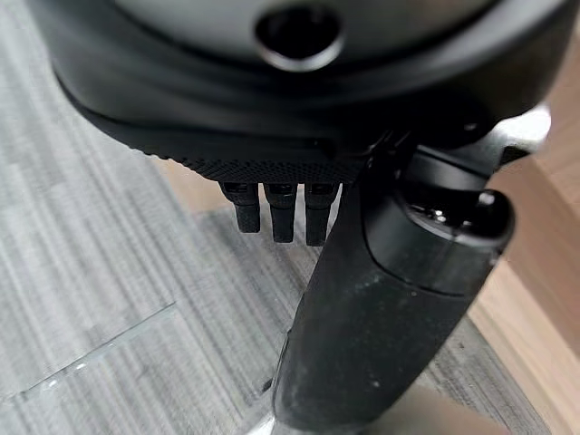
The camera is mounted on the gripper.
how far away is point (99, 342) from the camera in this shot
Approximately 0.536 m

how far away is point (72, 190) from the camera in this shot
Approximately 0.596 m

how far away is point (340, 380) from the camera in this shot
Approximately 0.082 m

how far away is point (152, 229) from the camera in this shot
Approximately 0.592 m

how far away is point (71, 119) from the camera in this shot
Approximately 0.635 m

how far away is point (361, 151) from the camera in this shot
Approximately 0.064 m

